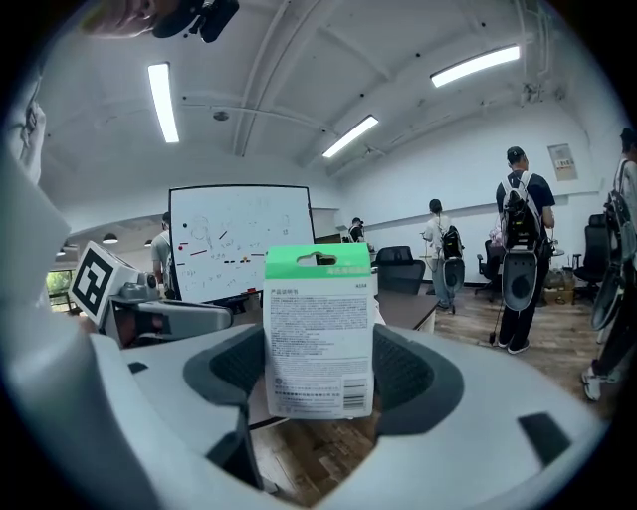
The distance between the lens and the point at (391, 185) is 302.3 centimetres.
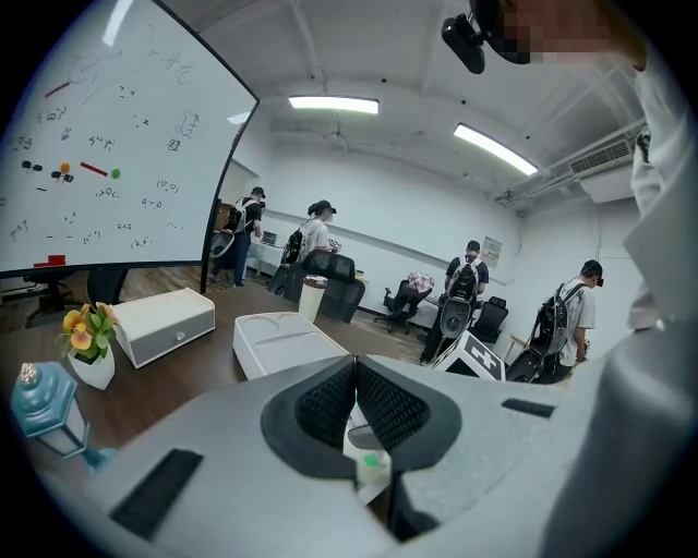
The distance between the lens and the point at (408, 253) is 287.1 centimetres.
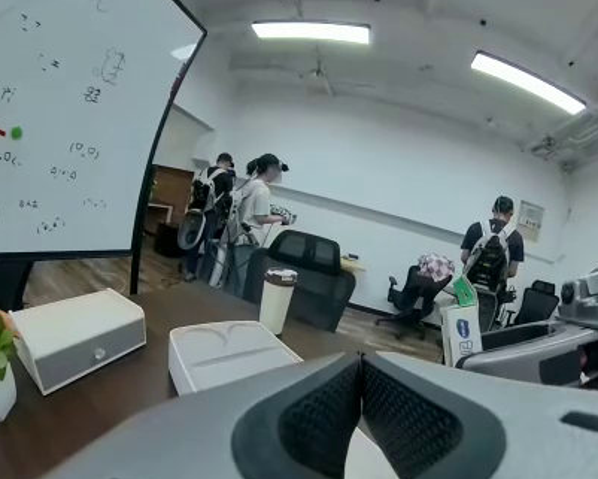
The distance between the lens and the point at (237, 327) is 46.6 centimetres.
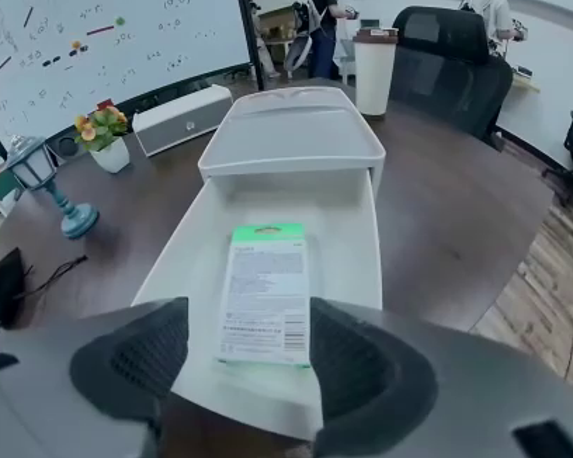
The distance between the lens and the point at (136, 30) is 41.8 centimetres.
